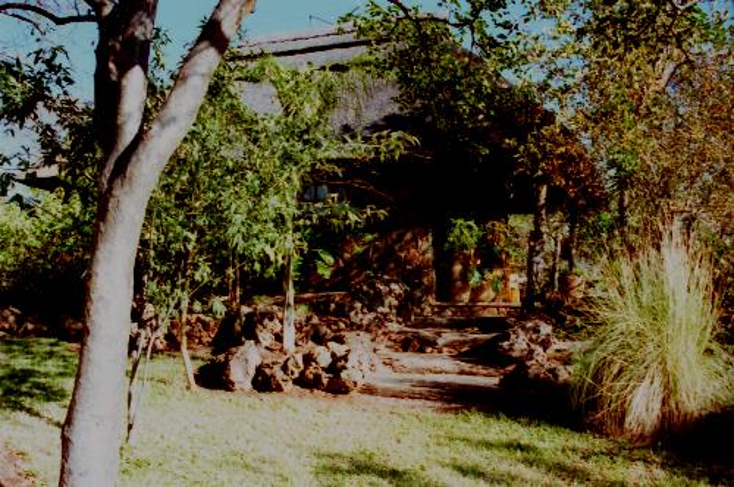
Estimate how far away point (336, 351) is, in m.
7.67
